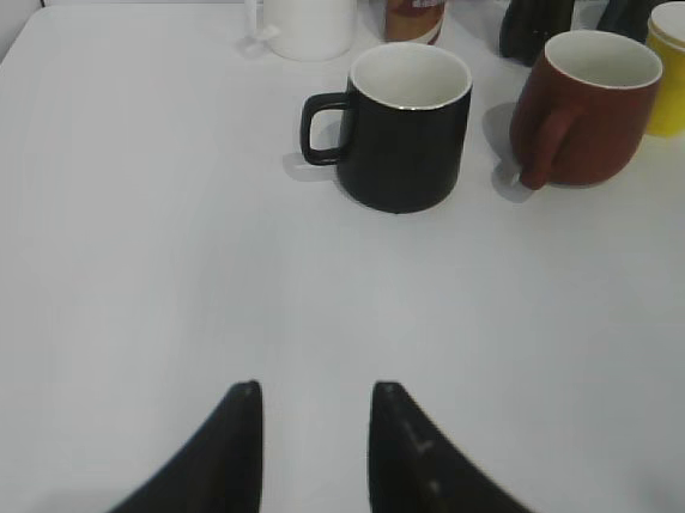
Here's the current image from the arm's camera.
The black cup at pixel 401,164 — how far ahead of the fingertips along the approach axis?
About 279 mm.

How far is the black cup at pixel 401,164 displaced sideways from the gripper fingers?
My estimate is 60 mm to the right.

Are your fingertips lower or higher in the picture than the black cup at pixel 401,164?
The fingertips are lower in the picture.

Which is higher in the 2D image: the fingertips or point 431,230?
Point 431,230 is higher in the 2D image.

